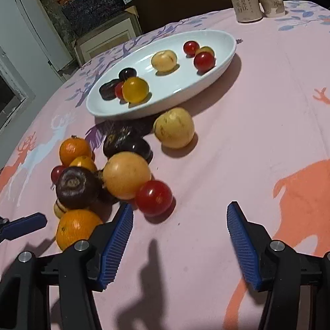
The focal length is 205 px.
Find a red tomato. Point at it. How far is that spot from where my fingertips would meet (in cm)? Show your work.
Where the fingertips would meet: at (182, 210), depth ≈ 12.9 cm
Red tomato: at (153, 197), depth ≈ 15.0 cm
Ahead = object depth - fingertip depth = 15.0 - 12.9 = 2.1 cm
Right of the fingertips ≈ -2.1 cm
Down from the fingertips ≈ -0.4 cm
Straight-line distance = sqrt(ahead^2 + right^2 + down^2) = sqrt(2.1^2 + (-2.1)^2 + (-0.4)^2) = 3.0 cm
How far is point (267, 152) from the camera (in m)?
0.16
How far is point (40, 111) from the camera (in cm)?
51.1
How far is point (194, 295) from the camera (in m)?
0.11
